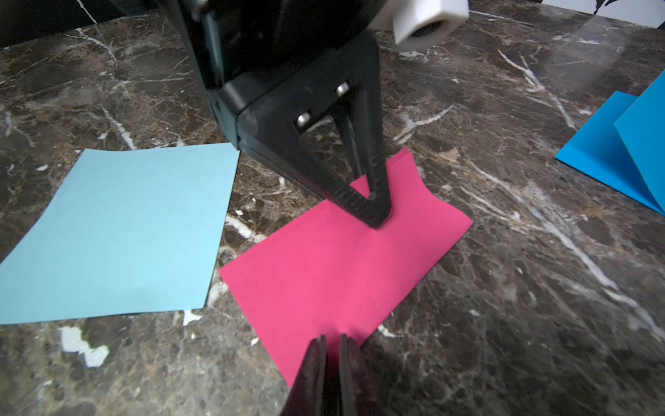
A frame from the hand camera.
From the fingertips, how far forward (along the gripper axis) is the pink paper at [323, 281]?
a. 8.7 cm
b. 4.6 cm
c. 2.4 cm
c
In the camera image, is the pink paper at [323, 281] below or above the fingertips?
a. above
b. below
a
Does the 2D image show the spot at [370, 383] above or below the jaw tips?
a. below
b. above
a
